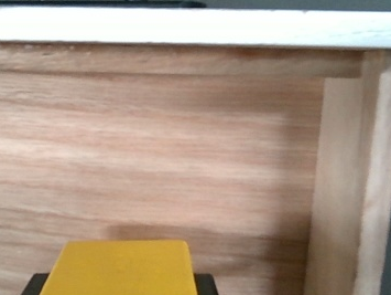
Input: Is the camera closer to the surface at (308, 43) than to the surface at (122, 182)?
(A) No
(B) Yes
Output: B
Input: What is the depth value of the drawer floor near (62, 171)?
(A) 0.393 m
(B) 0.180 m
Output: B
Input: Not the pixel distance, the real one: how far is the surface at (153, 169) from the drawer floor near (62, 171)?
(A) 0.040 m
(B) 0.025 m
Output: A
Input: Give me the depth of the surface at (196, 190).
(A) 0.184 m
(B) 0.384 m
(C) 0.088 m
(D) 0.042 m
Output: A
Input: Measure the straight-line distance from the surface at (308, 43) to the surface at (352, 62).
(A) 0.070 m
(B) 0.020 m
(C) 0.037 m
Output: C
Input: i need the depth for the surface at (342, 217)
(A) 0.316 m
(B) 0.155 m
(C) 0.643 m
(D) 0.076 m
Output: B
